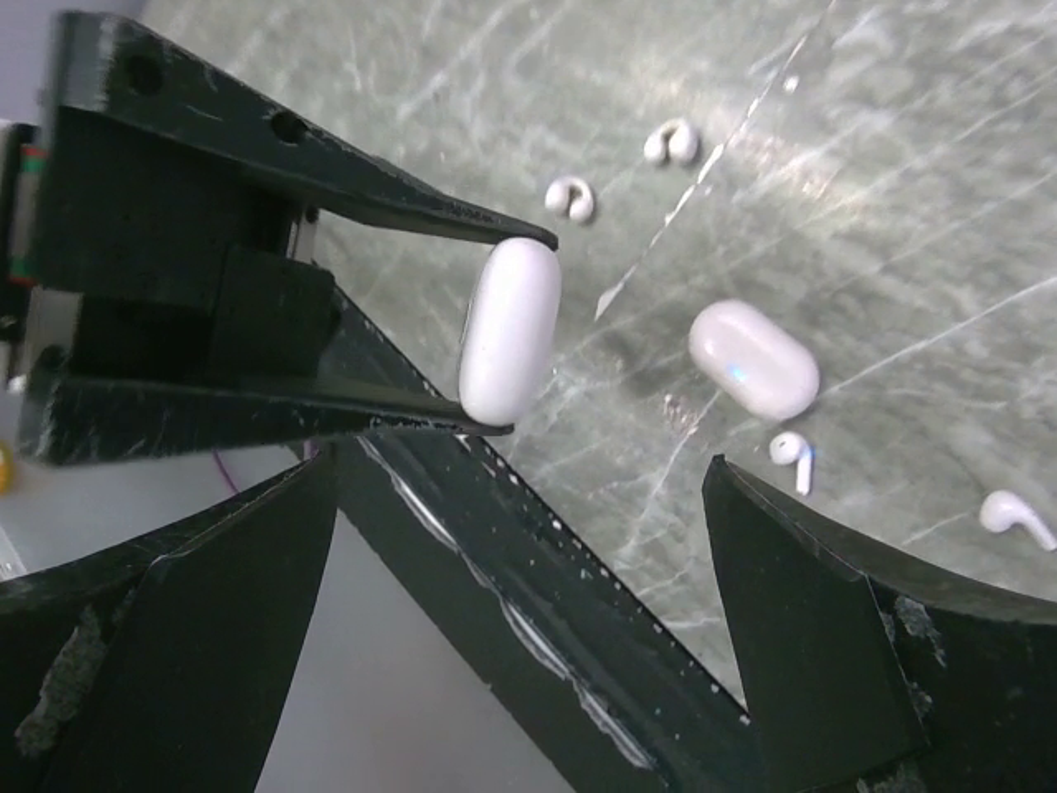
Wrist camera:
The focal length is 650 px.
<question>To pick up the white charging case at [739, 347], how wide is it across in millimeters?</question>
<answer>38</answer>
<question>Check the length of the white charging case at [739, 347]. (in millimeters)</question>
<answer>66</answer>
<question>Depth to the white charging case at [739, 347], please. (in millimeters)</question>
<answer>307</answer>
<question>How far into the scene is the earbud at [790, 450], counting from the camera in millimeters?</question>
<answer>310</answer>
